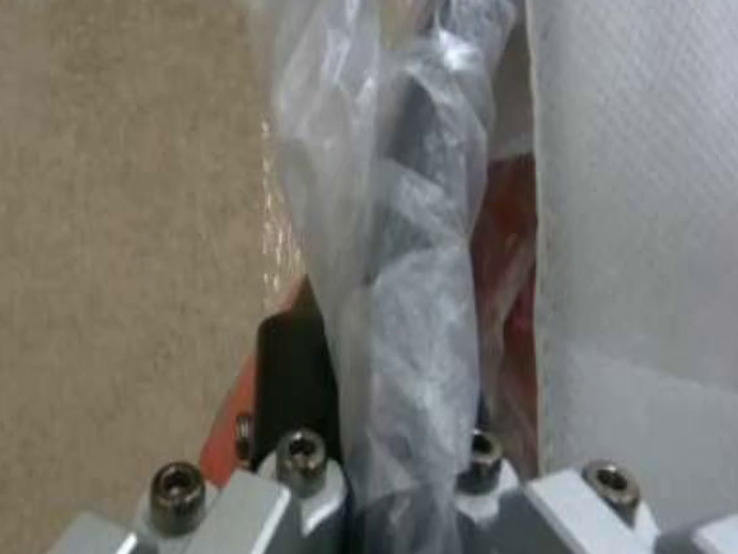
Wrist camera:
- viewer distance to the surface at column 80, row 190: 0.48m
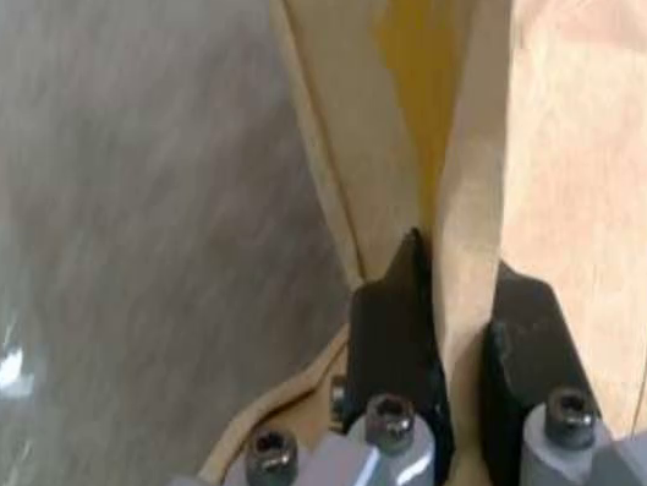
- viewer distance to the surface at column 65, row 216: 0.18m
